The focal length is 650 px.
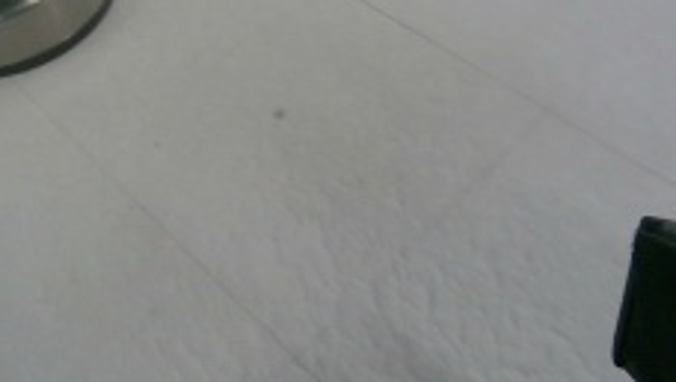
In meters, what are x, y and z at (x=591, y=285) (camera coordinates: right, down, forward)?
(0.055, 0.021, 0.151)

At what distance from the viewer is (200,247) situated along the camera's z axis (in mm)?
152

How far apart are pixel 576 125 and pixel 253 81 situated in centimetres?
8.5

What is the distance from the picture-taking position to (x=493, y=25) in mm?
194

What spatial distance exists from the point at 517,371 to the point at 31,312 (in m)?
0.109

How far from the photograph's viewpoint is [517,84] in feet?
0.597

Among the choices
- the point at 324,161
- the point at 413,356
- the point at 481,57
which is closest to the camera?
the point at 413,356

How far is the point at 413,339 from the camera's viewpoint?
0.142 m

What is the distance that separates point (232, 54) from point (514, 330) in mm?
106

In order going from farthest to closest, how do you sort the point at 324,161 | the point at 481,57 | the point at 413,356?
the point at 481,57
the point at 324,161
the point at 413,356

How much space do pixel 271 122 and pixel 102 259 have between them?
5.7 centimetres

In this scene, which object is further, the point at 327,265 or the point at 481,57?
the point at 481,57

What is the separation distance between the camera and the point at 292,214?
0.158m

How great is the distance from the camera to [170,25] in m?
0.193

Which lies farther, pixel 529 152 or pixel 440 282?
pixel 529 152

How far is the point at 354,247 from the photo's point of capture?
0.154 meters

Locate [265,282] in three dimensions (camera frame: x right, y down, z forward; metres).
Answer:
(-0.017, 0.021, 0.148)

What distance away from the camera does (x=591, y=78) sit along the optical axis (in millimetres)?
184

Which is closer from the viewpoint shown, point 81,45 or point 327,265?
point 327,265

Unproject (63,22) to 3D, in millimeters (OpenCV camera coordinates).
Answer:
(-80, -50, 179)

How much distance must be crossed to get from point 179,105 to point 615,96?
11.5 cm

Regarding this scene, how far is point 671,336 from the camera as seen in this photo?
86mm

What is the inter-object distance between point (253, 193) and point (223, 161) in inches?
0.51
